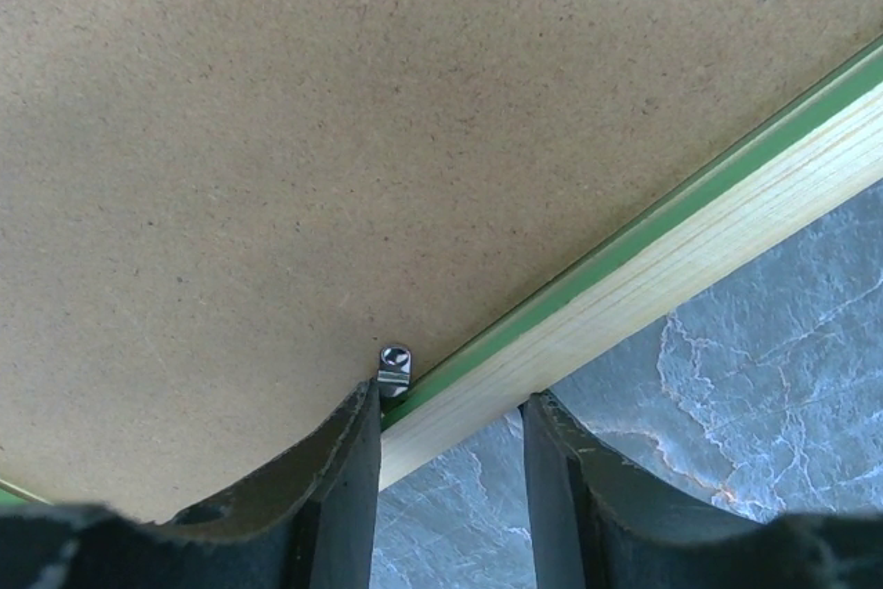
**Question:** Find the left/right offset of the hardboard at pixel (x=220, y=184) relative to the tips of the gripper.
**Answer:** left: 4.8 cm

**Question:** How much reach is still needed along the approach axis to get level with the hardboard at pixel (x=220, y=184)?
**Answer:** approximately 1.9 cm

